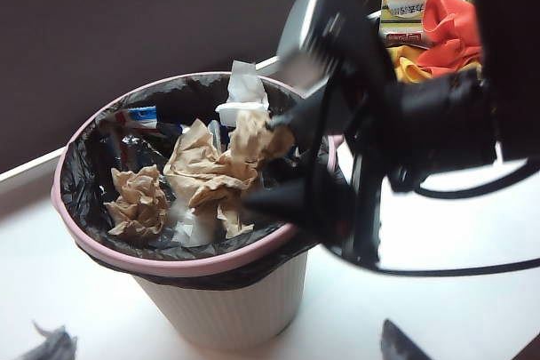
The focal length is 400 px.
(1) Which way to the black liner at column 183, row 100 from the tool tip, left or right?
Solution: Left
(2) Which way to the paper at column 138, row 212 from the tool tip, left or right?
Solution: Left
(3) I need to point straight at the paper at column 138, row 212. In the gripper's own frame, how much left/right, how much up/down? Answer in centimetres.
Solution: Left: 9.2 cm, down: 9.9 cm
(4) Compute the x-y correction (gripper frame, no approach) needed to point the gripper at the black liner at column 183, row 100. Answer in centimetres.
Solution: Left: 8.2 cm, down: 5.9 cm
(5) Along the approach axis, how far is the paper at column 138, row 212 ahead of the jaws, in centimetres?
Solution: 20.0 cm
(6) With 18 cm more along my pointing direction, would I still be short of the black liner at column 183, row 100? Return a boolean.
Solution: True
